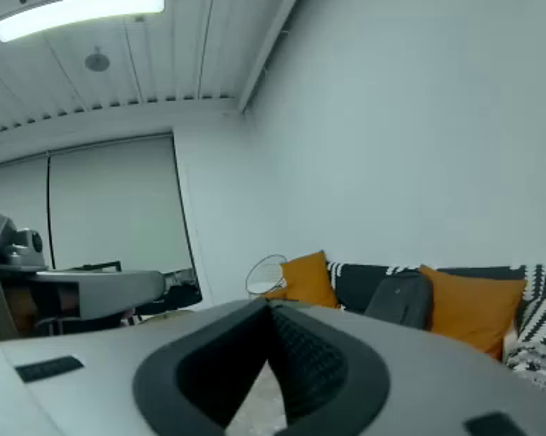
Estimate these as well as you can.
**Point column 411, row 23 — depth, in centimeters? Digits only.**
67.5

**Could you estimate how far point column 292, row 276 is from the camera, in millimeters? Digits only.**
1721

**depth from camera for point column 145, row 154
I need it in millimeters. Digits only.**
2316

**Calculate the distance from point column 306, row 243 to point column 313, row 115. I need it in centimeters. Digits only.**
114.0

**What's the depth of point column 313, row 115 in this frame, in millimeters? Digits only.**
1535

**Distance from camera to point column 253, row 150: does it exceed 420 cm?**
No.

